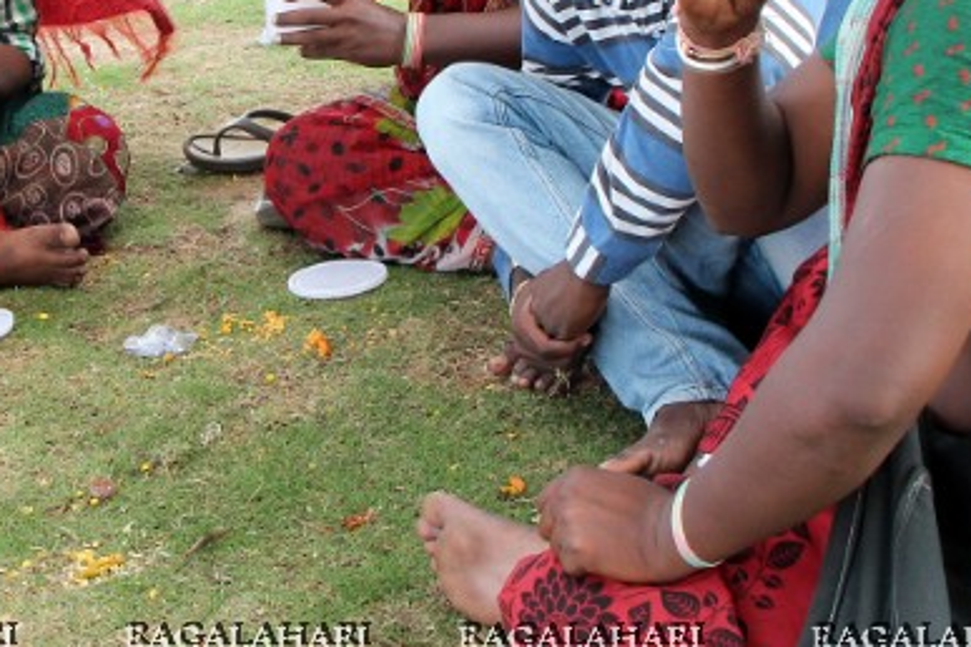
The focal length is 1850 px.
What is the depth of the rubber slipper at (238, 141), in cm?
427.3
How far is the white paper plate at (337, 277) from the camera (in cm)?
346.7
